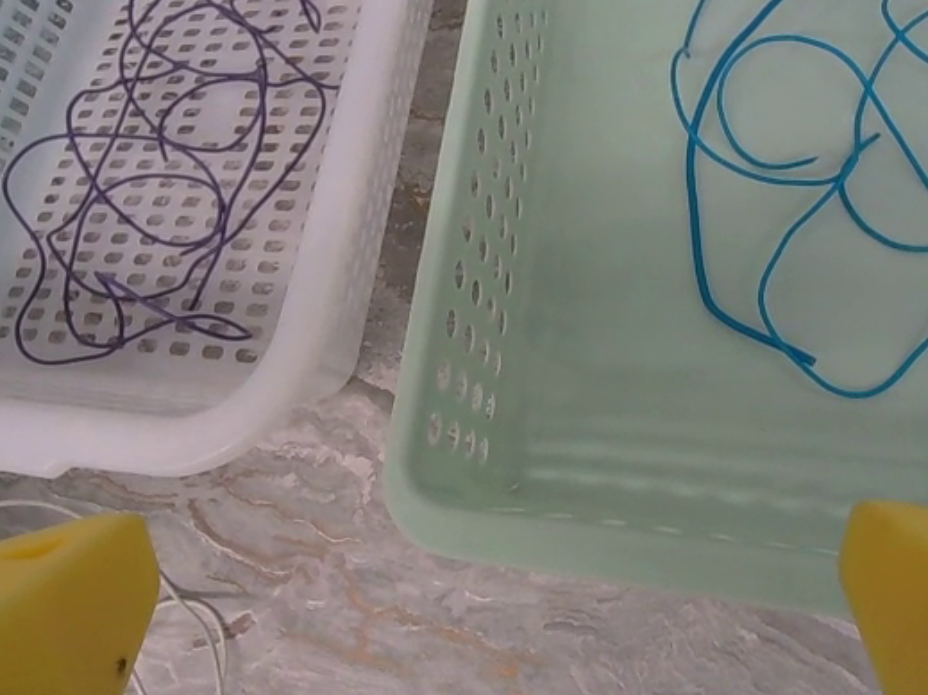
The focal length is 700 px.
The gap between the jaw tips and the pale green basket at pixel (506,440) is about 0.15 m.
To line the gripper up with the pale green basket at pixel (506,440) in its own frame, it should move 0.01 m to the right and 0.08 m down.
